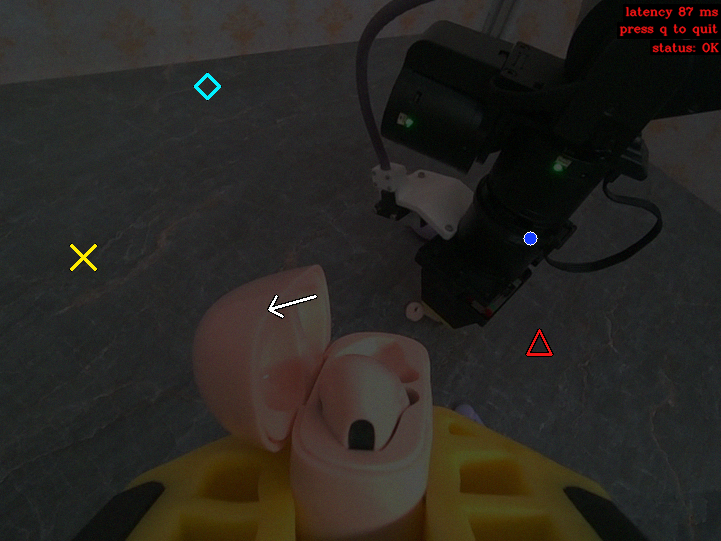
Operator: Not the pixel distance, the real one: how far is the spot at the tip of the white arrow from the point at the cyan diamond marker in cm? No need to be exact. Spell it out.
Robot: fifty-five centimetres
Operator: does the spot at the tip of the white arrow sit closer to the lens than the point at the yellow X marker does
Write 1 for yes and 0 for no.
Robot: 1
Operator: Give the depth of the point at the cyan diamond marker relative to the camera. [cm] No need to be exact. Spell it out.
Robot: fifty-four centimetres
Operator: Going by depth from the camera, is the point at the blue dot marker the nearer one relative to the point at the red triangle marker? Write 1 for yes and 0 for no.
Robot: 1
